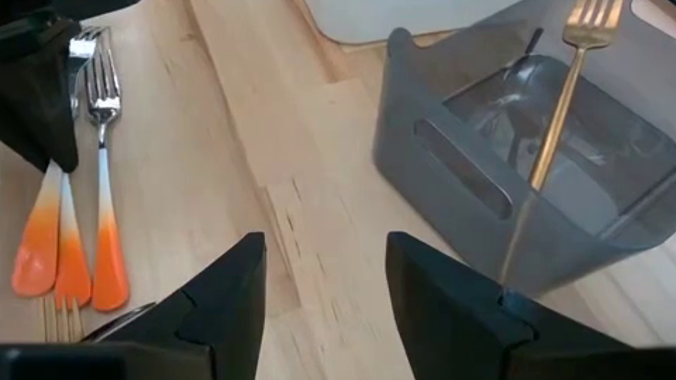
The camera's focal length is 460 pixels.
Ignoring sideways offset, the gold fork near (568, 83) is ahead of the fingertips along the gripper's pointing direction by 6.6 inches.
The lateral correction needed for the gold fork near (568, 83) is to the right.
